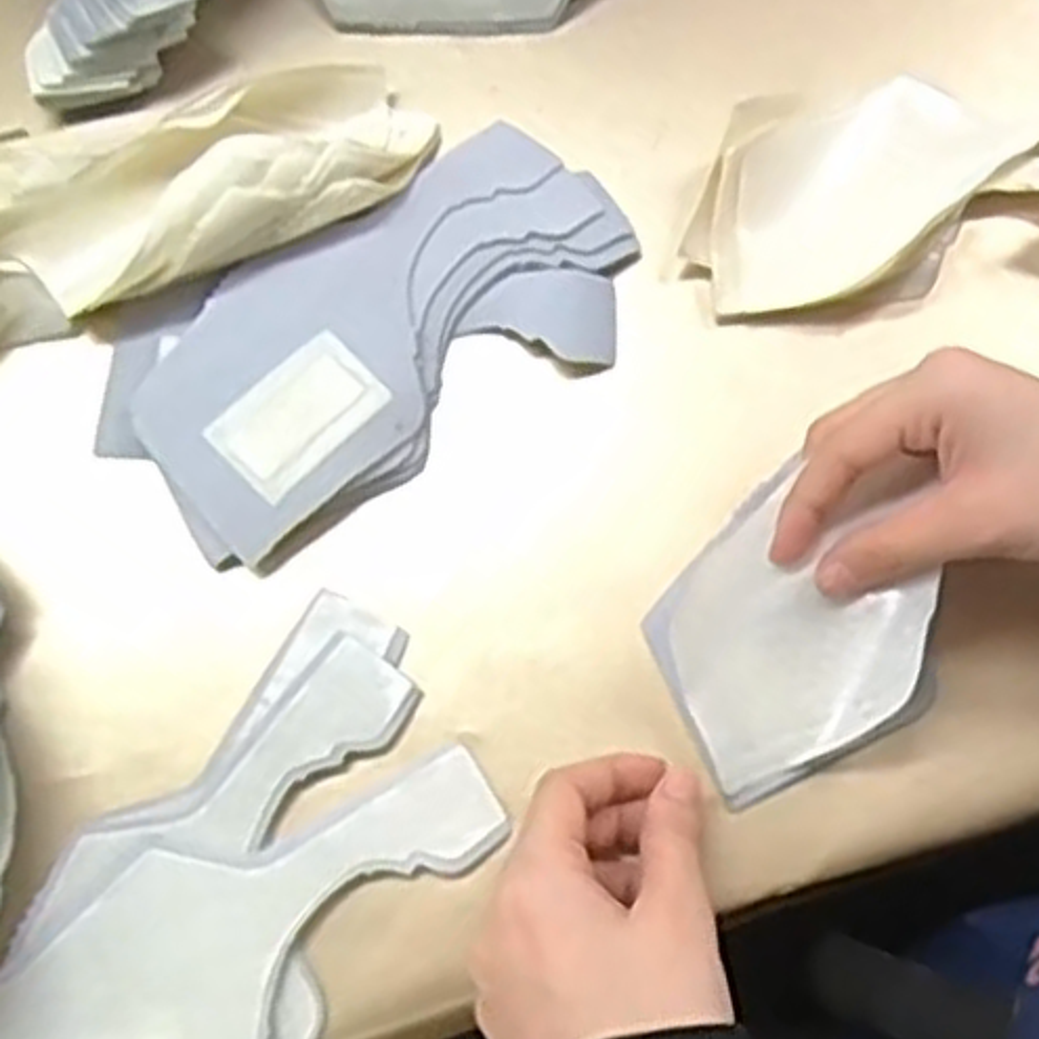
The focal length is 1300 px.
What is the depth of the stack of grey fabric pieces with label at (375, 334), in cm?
46.5
